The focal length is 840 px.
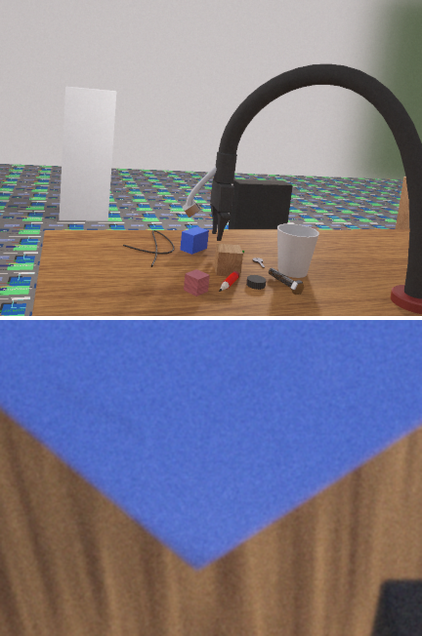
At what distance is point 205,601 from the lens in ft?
0.404

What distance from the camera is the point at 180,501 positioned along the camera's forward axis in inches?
2.11

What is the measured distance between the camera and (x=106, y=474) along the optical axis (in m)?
0.052

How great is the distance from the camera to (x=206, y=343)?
0.154ft

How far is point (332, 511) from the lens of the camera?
114 mm

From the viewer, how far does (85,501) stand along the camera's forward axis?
4.39 inches

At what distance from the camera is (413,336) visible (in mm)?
47
